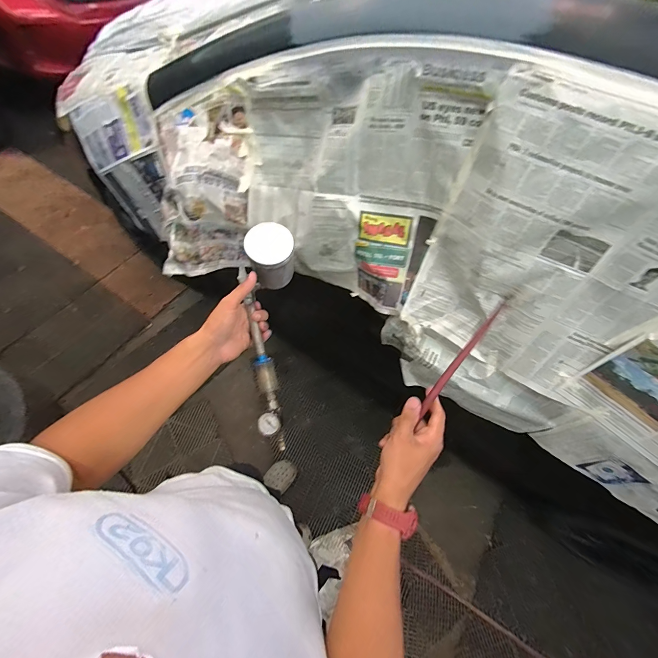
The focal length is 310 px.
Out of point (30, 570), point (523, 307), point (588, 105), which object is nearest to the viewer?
point (30, 570)

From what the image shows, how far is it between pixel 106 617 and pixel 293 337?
59.33 inches

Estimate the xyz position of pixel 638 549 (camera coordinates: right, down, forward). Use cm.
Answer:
(112.5, 80.2, 114.2)

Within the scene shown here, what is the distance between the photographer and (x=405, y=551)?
1320 mm

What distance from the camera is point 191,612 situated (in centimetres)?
22.4

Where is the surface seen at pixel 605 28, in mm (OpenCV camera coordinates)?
(438, -477, 498)

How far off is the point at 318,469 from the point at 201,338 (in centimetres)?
117.6

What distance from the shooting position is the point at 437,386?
1.573 ft

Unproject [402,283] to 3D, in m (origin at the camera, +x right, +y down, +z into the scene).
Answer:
(0.179, -0.111, 0.768)

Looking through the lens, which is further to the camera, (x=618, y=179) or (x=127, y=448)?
(x=618, y=179)

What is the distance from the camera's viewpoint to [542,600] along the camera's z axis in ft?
4.217

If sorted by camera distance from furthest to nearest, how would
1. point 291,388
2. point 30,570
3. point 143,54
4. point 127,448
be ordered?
point 291,388 > point 143,54 > point 127,448 > point 30,570

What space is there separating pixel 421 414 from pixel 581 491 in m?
1.321

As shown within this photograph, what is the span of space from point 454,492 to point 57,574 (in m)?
1.617

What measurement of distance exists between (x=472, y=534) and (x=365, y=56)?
1.724 meters

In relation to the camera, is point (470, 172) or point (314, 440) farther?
point (314, 440)

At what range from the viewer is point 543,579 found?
132.0cm

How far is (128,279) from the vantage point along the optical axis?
1763 mm

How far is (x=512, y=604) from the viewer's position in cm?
129.5

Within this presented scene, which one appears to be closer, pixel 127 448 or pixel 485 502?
pixel 127 448

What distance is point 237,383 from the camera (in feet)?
5.343

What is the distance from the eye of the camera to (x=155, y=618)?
20.4cm

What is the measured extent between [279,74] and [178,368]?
0.657 metres
